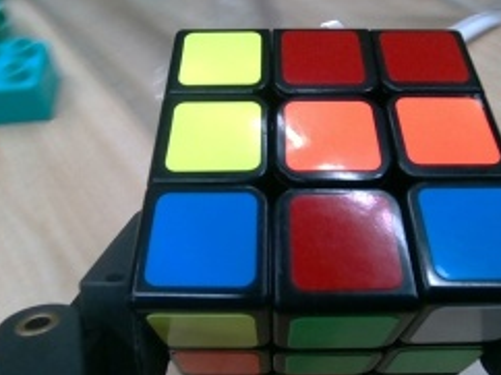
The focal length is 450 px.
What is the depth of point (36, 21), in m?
0.24
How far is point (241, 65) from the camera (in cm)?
8.3
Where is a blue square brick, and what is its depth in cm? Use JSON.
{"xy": [7, 81], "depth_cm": 18.3}
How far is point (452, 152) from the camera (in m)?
0.07
